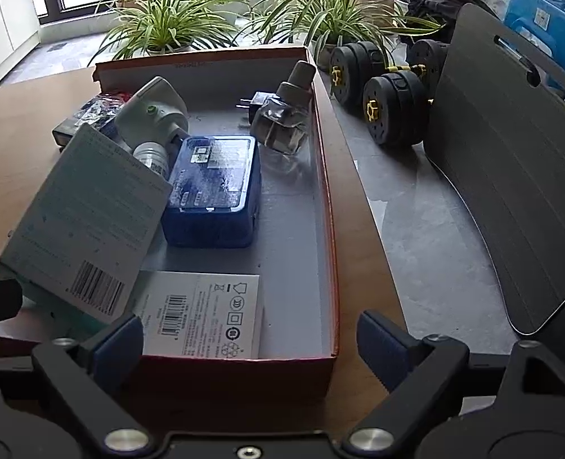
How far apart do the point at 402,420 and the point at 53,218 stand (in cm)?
18.2

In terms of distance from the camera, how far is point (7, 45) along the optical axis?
138.4cm

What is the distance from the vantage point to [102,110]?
0.369 meters

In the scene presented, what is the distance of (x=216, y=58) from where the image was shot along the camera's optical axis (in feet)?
1.288

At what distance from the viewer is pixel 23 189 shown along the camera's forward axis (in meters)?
0.324

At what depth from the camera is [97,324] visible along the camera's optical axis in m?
0.190

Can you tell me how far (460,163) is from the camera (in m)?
0.817

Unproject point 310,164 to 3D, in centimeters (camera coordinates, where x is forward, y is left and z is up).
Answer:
(32.8, -2.2, 5.1)

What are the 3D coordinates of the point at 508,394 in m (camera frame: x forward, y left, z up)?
(0.065, -0.042, -0.030)

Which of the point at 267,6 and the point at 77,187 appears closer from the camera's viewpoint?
the point at 77,187

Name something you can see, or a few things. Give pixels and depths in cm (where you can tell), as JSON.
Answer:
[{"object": "orange-rimmed cardboard box", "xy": [335, 181]}, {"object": "grey board", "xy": [528, 173], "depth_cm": 60.2}, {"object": "teal adhesive bandage box", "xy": [89, 229], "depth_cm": 19.7}]

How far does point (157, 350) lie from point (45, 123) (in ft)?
1.129

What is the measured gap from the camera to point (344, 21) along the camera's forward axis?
112.4 centimetres

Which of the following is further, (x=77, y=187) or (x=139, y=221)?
(x=139, y=221)

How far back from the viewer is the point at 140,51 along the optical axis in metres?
1.152

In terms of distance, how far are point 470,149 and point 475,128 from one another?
0.150ft

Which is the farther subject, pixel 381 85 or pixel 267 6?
pixel 267 6

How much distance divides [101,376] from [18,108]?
49.4cm
